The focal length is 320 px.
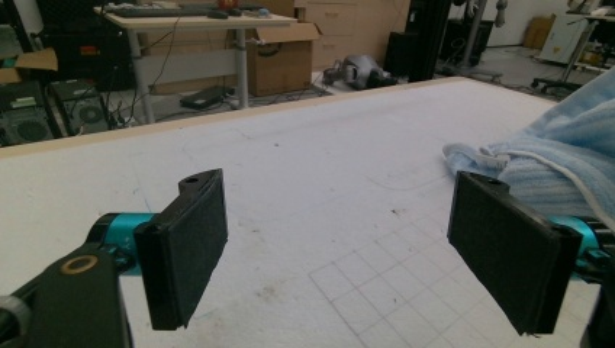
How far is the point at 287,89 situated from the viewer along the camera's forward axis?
8.402 feet

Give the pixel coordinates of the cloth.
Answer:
[566, 137]

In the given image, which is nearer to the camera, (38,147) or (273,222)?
(273,222)

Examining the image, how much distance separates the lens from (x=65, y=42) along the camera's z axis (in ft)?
6.843

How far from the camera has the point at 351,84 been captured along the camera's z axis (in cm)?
259.6

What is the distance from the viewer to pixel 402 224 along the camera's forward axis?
250mm

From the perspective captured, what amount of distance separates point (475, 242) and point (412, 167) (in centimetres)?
25.0

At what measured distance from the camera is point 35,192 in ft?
0.852

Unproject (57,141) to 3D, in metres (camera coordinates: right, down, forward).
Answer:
(-0.271, -0.035, 0.338)

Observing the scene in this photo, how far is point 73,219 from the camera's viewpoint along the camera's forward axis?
23.4cm

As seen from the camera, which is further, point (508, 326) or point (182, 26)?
point (182, 26)

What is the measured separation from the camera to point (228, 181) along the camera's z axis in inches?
11.30

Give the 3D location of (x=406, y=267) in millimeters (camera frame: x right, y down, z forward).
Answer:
(67, 63, 212)

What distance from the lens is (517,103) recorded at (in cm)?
54.8

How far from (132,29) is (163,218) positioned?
144.5 cm

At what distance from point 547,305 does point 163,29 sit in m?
1.501

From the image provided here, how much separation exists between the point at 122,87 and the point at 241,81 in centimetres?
103.6

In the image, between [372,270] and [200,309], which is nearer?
[200,309]
